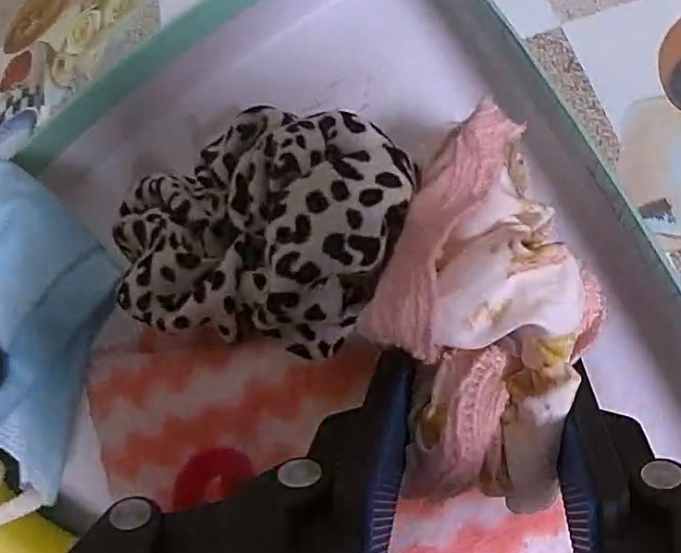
1. Can you tell me which is farther away, the spot at pixel (481, 160) or the spot at pixel (564, 30)?
the spot at pixel (564, 30)
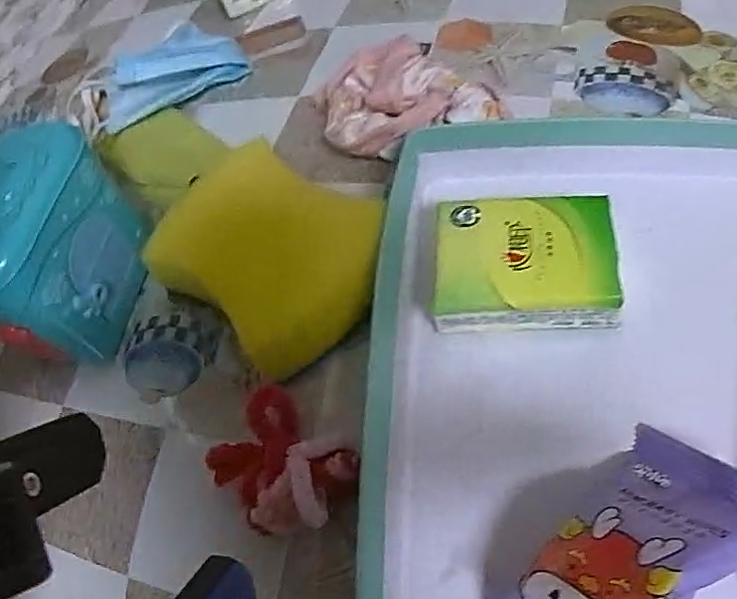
2. Can you tell me which is farther away, the spot at pixel (396, 412) or the spot at pixel (210, 349)?
the spot at pixel (210, 349)
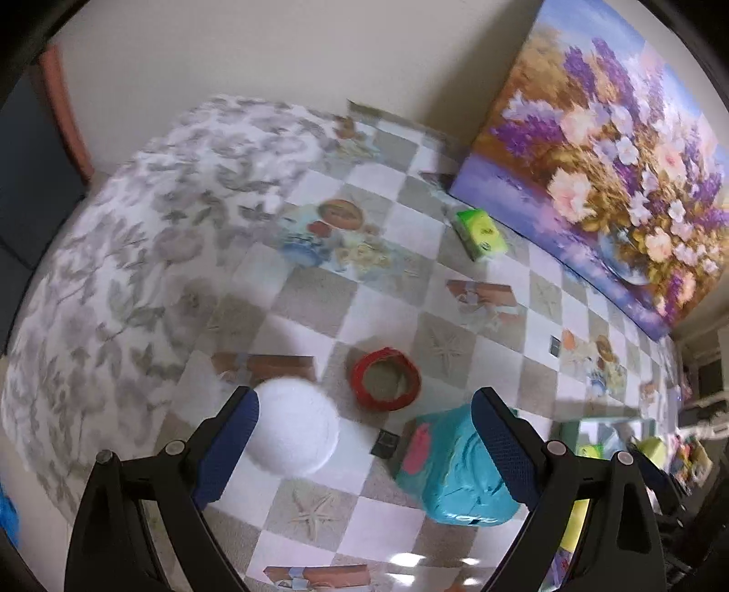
3. Can you tell me which is farther away, the spot at pixel (216, 118) or the spot at pixel (444, 398)?
the spot at pixel (216, 118)
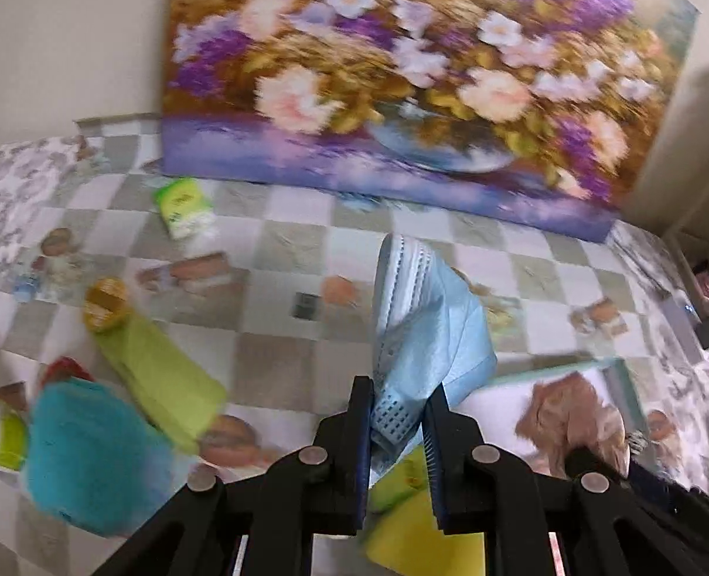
4. Can you tell me which is farther away, the spot at pixel (529, 546) or the spot at pixel (634, 171)?
the spot at pixel (634, 171)
